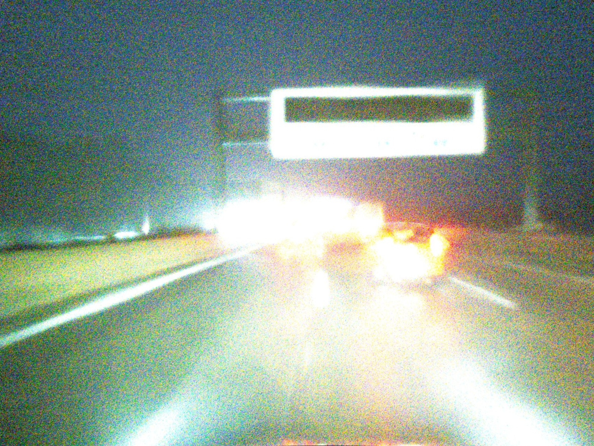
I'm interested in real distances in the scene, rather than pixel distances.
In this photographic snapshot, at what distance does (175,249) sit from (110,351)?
13696mm

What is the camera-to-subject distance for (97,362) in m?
6.60

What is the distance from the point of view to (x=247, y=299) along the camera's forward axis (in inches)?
458

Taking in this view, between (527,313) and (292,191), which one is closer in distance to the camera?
(527,313)

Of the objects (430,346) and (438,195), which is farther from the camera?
(438,195)

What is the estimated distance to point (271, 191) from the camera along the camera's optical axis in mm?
36645

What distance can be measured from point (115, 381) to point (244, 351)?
1745 mm

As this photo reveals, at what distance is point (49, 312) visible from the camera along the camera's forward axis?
9762mm

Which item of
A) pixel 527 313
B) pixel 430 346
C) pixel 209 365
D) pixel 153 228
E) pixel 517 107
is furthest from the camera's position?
pixel 517 107

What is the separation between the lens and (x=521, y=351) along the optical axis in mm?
7129

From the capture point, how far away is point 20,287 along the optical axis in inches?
409

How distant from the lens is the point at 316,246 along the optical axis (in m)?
34.9

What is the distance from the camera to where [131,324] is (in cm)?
887

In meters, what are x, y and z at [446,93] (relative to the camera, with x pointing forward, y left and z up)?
(36.12, -9.11, 7.53)

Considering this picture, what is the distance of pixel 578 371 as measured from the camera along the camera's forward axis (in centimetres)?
616

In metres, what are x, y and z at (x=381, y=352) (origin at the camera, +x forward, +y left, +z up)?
(7.26, -1.03, -1.50)

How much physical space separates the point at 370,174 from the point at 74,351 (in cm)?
3047

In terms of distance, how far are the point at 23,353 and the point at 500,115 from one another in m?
33.3

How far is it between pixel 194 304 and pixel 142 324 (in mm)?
1977

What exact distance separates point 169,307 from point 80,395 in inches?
215

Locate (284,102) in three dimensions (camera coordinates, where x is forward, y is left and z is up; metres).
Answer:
(36.45, 0.75, 6.99)

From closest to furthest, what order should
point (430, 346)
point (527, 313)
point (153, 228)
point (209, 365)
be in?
1. point (209, 365)
2. point (430, 346)
3. point (527, 313)
4. point (153, 228)
